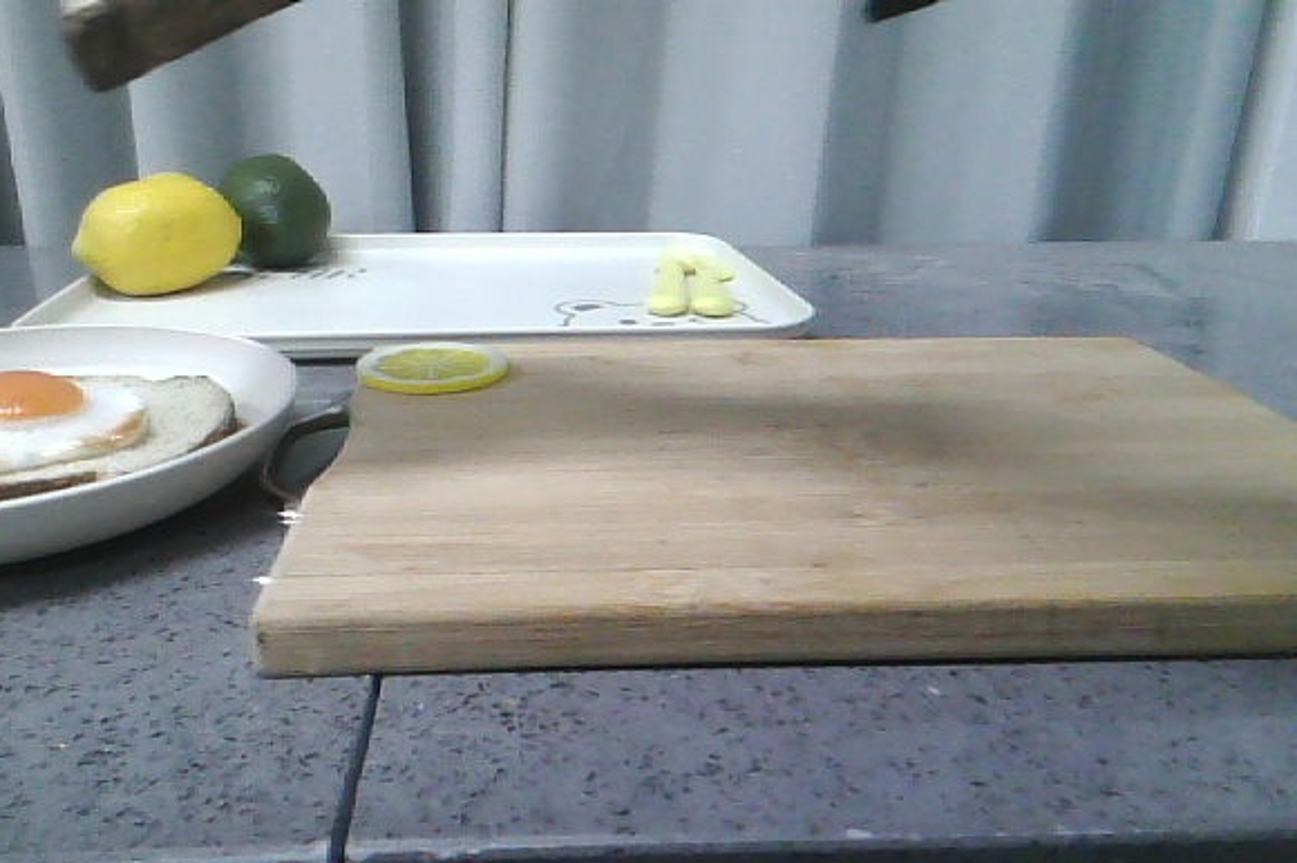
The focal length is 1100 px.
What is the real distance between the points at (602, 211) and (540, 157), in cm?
7.4
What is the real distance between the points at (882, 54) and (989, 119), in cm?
9.6
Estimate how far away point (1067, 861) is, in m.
0.212
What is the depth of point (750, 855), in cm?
20.8
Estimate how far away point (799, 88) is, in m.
0.768
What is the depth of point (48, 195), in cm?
78.3
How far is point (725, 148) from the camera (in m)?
0.803
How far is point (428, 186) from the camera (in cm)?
81.3
